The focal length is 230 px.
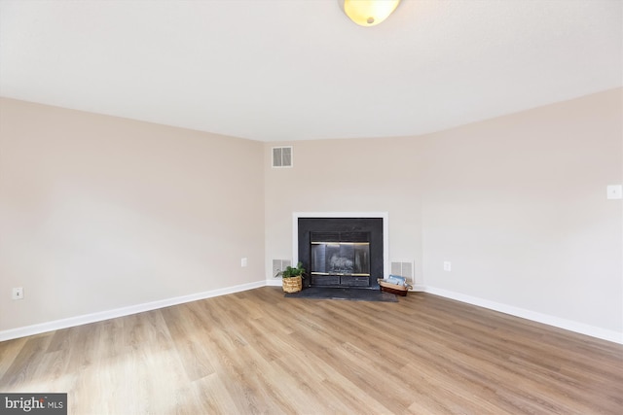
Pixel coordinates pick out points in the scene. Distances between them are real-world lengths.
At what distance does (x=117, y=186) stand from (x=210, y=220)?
105 cm

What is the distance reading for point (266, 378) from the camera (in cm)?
160

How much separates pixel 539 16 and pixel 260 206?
3202mm

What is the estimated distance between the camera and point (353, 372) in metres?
1.64

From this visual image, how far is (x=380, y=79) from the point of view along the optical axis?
1.80 m

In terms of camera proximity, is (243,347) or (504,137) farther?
(504,137)

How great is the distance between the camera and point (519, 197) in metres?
2.48

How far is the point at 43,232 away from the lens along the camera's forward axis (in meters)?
2.21

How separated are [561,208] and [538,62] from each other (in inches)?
57.8

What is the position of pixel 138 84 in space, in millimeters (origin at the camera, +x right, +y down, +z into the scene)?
(-1376, -984, 1843)

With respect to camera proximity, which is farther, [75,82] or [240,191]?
[240,191]

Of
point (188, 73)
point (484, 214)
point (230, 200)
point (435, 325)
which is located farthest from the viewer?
point (230, 200)

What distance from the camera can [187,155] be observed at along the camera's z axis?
116 inches

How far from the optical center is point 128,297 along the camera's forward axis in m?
2.60

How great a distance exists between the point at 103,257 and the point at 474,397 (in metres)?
3.45

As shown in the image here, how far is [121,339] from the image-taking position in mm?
2092

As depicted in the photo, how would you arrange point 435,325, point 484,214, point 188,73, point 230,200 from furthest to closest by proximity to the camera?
1. point 230,200
2. point 484,214
3. point 435,325
4. point 188,73

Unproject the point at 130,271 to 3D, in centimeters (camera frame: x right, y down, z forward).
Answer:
(-203, 72, 261)

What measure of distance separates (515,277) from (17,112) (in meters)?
5.20

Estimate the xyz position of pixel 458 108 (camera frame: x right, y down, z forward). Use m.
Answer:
(1.50, -1.02, 2.37)

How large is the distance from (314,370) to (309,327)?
63 cm

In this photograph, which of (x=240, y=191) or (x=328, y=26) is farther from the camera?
(x=240, y=191)

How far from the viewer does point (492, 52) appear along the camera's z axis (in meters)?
1.49
